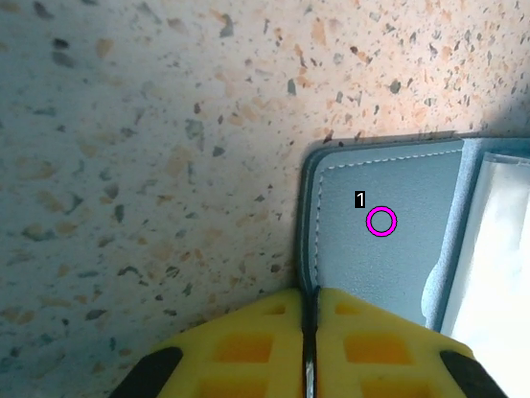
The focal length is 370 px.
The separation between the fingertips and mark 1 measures 2.9 centimeters.
